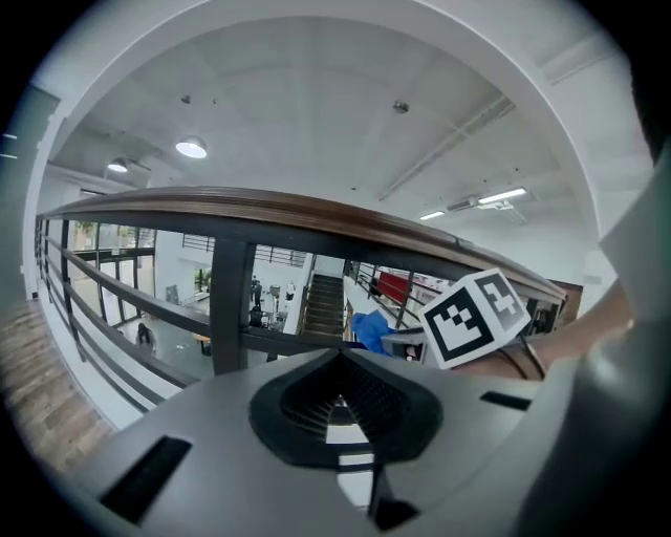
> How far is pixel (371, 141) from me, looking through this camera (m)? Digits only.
2.98
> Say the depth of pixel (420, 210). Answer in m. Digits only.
5.73
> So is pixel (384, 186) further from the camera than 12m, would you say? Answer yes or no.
No
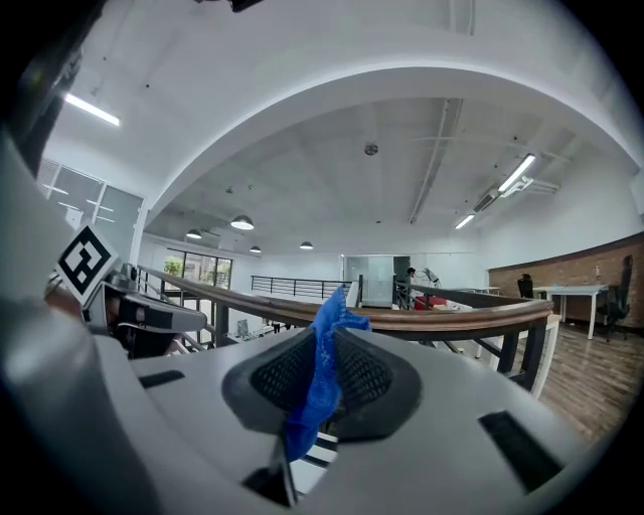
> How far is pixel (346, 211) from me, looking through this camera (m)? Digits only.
5.67
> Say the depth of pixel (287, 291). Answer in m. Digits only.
7.63
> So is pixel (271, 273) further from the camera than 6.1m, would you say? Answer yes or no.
Yes
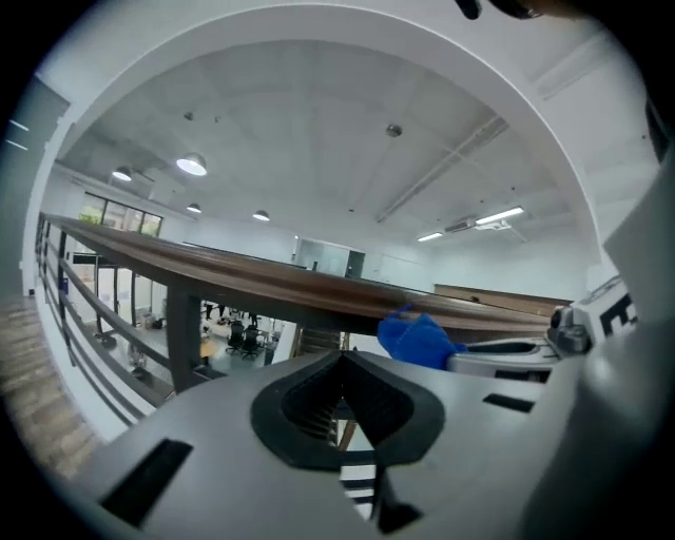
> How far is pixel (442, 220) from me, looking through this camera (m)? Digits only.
4.59
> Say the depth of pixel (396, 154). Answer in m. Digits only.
2.72
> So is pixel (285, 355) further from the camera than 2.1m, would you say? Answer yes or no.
Yes
